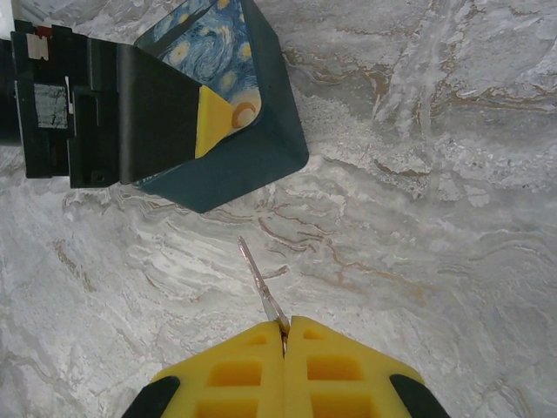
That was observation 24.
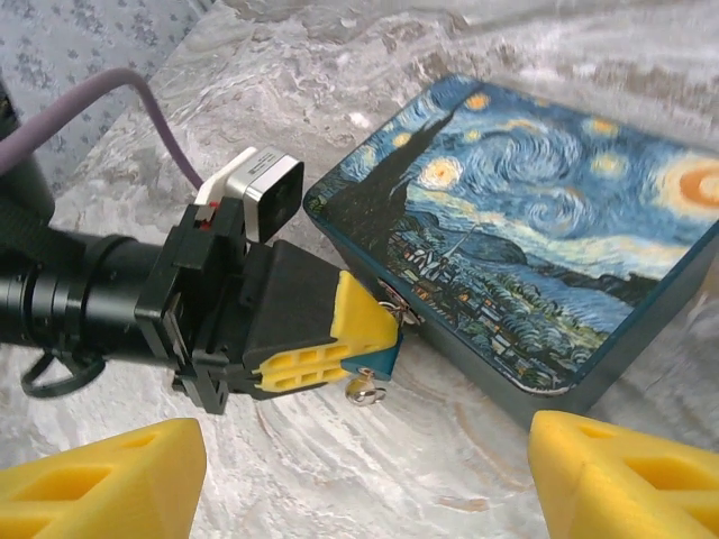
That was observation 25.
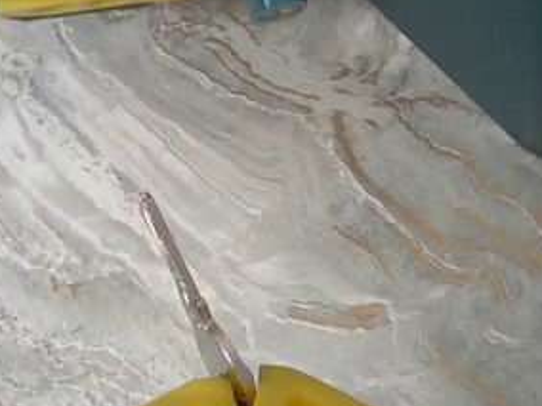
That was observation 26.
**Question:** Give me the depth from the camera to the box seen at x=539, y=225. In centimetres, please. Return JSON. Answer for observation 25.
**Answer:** {"estimate_cm": 19.4}

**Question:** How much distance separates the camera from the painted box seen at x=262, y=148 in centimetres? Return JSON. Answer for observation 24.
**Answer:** {"estimate_cm": 24.3}

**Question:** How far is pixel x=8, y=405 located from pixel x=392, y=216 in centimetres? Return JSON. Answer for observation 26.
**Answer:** {"estimate_cm": 11.8}

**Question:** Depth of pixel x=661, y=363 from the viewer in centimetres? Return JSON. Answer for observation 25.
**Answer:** {"estimate_cm": 21.4}

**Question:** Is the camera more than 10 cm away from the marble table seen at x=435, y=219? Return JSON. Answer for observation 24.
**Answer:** {"estimate": true}

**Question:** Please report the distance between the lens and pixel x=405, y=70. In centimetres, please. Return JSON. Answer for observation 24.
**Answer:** {"estimate_cm": 26.3}

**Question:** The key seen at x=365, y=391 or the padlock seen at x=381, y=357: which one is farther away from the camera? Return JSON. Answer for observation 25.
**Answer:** {"estimate": "key"}

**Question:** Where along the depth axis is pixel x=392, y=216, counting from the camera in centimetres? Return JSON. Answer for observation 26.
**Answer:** {"estimate_cm": 17.5}

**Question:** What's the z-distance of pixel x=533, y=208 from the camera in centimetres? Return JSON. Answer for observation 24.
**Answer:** {"estimate_cm": 19.5}

